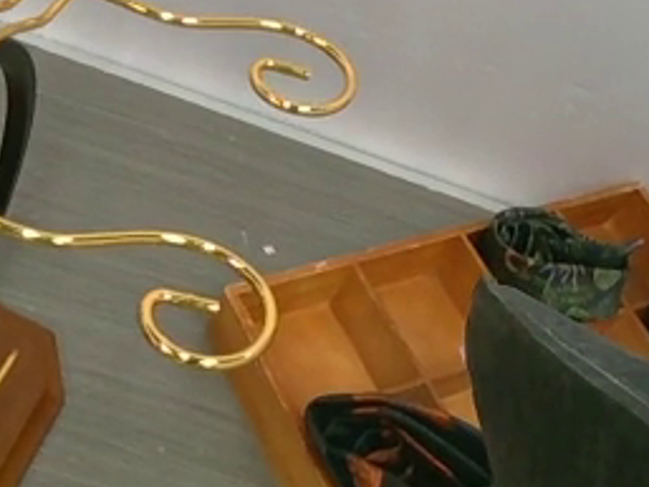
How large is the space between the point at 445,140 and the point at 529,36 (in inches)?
4.26

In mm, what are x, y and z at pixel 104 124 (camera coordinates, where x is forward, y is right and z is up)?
(670, -152, 82)

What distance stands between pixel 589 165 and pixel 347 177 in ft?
0.578

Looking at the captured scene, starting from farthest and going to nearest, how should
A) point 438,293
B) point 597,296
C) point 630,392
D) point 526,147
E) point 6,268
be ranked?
1. point 526,147
2. point 438,293
3. point 597,296
4. point 6,268
5. point 630,392

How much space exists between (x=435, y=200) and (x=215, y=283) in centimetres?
19.4

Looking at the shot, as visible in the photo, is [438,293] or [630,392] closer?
[630,392]

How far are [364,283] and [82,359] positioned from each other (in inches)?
6.83

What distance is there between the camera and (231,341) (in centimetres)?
57.3

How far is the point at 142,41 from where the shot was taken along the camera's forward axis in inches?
27.82

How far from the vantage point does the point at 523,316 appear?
0.131 metres

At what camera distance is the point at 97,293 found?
590 mm

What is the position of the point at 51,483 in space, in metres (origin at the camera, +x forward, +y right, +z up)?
(0.513, -0.143, -0.126)

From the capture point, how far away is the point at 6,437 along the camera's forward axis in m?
0.502

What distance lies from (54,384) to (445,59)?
0.344m

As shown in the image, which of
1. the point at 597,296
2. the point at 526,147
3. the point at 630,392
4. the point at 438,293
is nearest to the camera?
the point at 630,392

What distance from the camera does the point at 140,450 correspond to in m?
0.542

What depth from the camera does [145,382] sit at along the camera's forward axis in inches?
22.32

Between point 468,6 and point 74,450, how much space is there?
1.221 feet

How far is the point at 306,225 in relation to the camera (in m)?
0.681

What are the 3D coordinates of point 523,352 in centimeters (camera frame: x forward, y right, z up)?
(12.9, 2.4, -1.3)

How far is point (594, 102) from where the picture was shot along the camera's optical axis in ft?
2.296

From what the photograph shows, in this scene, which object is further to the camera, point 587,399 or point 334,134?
point 334,134
